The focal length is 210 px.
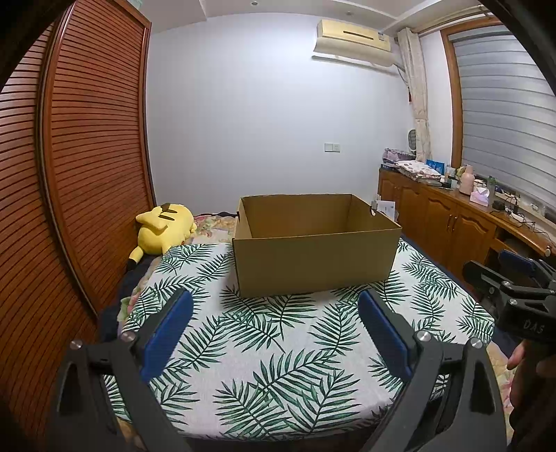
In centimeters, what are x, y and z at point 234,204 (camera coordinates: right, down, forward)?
(-44.8, -27.9, 220.5)

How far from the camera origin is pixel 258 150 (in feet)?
6.546

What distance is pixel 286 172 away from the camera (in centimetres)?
212.7

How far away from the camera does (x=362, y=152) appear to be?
2098 mm

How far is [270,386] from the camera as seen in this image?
0.216 meters

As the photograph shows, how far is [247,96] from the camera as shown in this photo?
1747 millimetres

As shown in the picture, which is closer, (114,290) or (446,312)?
(446,312)

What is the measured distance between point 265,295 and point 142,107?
119.9 centimetres

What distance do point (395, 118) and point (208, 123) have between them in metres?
2.051

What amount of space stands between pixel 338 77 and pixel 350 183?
118.9cm

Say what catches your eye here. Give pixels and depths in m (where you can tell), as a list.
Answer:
- louvred wooden wardrobe (87, 156)
- bed (278, 351): 0.269 m
- open cardboard box (315, 257): 0.350 m
- yellow plush toy (163, 231): 0.929 m

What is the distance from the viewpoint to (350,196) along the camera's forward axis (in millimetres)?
560

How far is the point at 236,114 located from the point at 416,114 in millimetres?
1832

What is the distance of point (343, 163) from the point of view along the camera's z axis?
84.24 inches

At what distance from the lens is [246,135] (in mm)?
1918

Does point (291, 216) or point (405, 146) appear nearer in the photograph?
point (291, 216)

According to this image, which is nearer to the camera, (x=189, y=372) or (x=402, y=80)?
(x=189, y=372)

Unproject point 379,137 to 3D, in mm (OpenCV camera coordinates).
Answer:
(1159, -1051, 2033)
